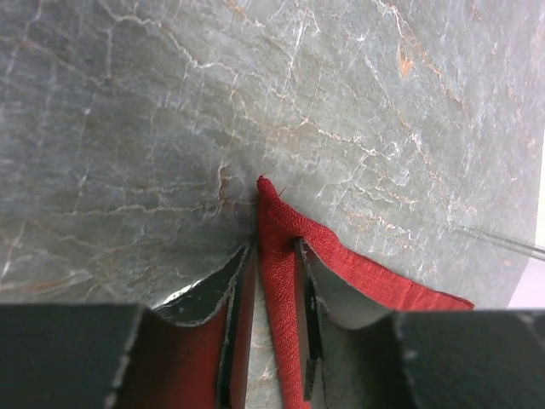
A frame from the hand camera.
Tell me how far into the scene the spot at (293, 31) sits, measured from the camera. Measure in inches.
5.3 inches.
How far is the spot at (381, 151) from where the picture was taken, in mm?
206 millimetres.
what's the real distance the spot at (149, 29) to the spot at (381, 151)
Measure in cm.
15.0 centimetres.
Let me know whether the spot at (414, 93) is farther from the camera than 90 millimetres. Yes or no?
Yes.
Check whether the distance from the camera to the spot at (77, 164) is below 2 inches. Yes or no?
No.
